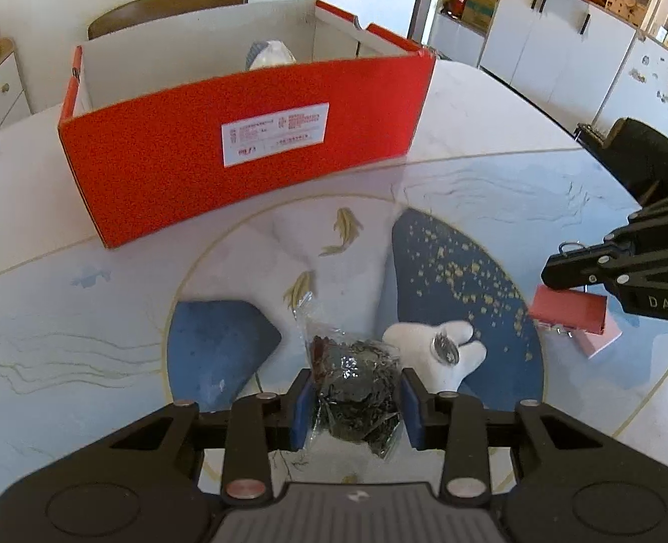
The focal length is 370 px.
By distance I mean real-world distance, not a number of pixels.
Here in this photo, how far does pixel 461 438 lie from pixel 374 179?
274 mm

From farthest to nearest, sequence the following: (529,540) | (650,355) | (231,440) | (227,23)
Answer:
(227,23)
(650,355)
(231,440)
(529,540)

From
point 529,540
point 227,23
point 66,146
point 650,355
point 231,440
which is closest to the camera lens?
point 529,540

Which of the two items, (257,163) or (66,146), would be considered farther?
(257,163)

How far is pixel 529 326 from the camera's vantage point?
243 millimetres

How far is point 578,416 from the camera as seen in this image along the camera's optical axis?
0.200 meters

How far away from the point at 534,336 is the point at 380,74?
8.80 inches

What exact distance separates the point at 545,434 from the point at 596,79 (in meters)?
2.268

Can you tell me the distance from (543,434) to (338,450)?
0.134m

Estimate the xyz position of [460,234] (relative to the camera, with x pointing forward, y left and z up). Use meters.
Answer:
(0.293, -0.102, 0.031)

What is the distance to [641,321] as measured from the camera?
10.10 inches

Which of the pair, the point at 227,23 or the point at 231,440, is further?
the point at 227,23

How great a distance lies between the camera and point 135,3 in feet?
2.348

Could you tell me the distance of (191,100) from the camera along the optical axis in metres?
0.198

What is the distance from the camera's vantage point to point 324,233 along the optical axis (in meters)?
0.277

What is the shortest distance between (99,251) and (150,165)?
0.085 metres

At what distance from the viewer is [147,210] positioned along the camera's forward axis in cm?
24.3

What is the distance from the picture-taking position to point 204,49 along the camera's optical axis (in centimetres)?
35.1

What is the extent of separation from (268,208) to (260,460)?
0.785ft

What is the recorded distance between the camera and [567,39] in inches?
60.92

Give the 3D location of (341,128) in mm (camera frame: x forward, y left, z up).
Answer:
(283, -5, 113)

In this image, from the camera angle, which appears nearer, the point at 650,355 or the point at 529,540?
the point at 529,540

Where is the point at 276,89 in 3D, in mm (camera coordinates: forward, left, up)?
(223, 39, 119)
